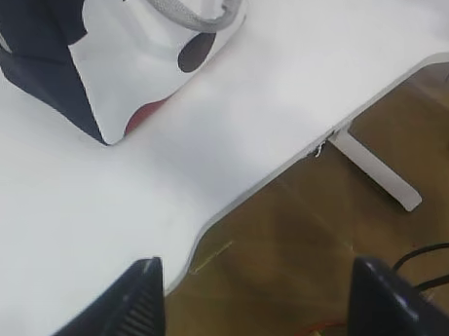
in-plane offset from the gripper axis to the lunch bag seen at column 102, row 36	11.7 cm to the left and 3.6 cm up
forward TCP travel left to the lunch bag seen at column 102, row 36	28.5 cm
